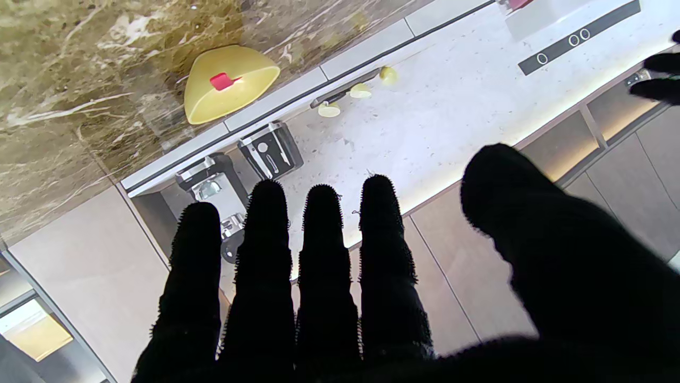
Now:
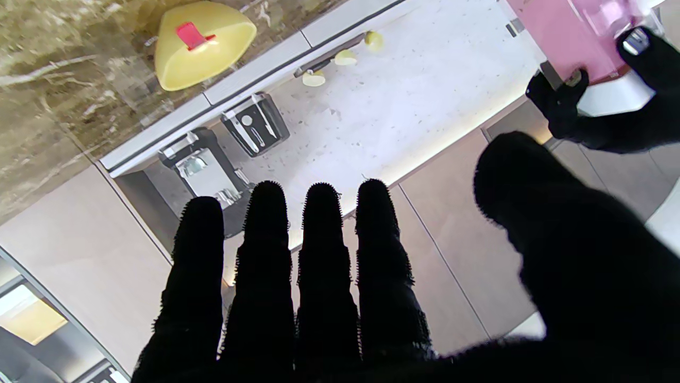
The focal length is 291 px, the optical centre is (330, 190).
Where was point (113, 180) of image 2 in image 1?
[131, 199]
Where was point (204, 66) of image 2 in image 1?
[229, 103]
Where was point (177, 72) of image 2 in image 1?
[204, 109]
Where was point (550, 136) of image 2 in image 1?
[564, 173]
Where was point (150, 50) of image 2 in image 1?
[180, 87]
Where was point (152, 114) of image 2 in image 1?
[174, 140]
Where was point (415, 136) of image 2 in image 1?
[426, 168]
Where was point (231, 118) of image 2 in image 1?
[248, 144]
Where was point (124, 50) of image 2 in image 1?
[156, 87]
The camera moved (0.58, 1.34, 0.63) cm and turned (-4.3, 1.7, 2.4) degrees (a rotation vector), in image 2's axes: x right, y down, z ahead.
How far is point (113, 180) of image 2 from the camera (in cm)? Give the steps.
In image 1: (131, 199)
Lens distortion: small
Without the rotation = (131, 199) rotated by (4.3, -1.7, -2.4) degrees = (118, 186)
Parallax in y = 186 - 180 = 6 px, too small to triangulate
Depth ≈ 56.0 cm
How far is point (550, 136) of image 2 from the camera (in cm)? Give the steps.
In image 1: (564, 173)
Lens distortion: small
Without the rotation = (564, 173) rotated by (4.3, -1.7, -2.4) degrees = (551, 142)
Parallax in y = 142 - 136 = 6 px, too small to triangulate
Depth ≈ 68.7 cm
